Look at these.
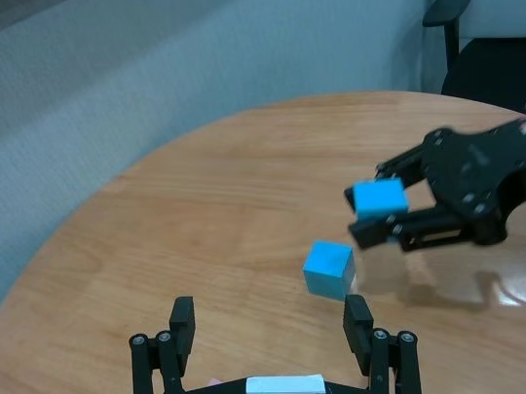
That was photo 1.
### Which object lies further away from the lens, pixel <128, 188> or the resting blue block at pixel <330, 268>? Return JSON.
{"value": "pixel <128, 188>"}

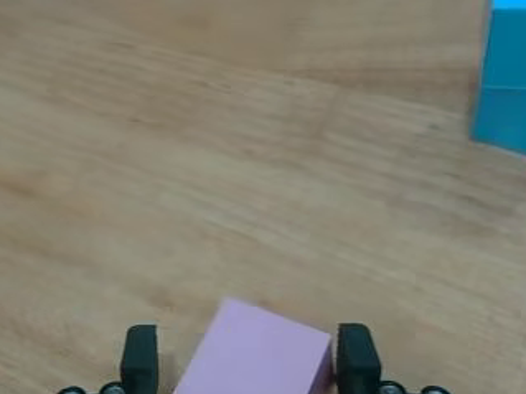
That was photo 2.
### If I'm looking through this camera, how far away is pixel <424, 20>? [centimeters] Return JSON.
{"value_cm": 27.2}

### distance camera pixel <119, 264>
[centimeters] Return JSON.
{"value_cm": 21.8}

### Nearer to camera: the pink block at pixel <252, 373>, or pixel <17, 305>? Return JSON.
{"value": "pink block at pixel <252, 373>"}

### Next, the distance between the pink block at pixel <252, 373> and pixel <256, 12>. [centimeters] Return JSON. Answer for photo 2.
{"value_cm": 18.1}

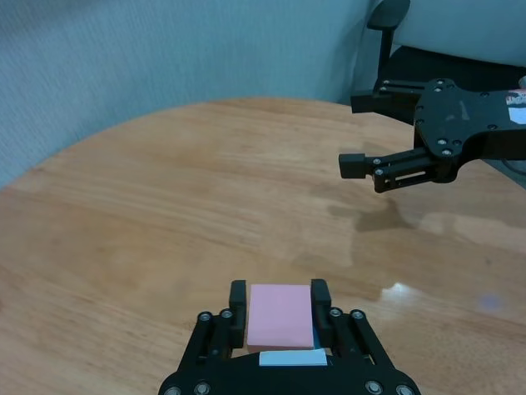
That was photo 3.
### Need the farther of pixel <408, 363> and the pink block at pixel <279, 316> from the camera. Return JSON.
{"value": "pixel <408, 363>"}

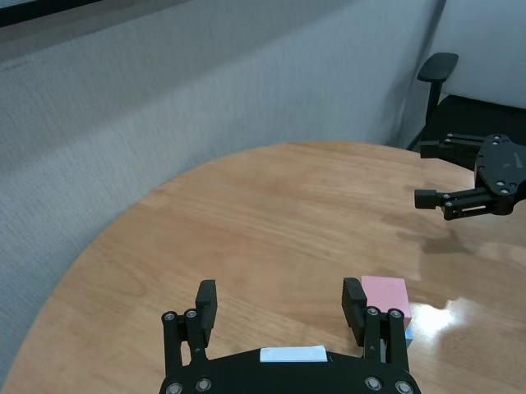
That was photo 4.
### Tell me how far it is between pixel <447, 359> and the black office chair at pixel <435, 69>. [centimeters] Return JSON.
{"value_cm": 102.2}

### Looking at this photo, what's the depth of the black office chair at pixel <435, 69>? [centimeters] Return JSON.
{"value_cm": 102.5}

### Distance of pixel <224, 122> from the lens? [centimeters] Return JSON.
{"value_cm": 52.5}

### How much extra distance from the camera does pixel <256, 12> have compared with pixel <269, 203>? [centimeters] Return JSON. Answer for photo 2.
{"value_cm": 6.5}

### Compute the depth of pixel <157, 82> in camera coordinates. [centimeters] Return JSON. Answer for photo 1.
{"value_cm": 53.5}

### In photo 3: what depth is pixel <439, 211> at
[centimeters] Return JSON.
{"value_cm": 30.0}

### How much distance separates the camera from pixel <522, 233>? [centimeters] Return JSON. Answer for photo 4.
{"value_cm": 35.2}

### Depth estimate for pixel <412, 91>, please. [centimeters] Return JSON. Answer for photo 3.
{"value_cm": 26.1}

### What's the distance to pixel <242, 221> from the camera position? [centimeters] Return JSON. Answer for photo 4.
{"value_cm": 40.2}

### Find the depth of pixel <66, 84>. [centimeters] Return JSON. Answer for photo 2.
{"value_cm": 27.9}

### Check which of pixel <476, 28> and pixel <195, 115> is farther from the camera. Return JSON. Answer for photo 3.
{"value": "pixel <476, 28>"}

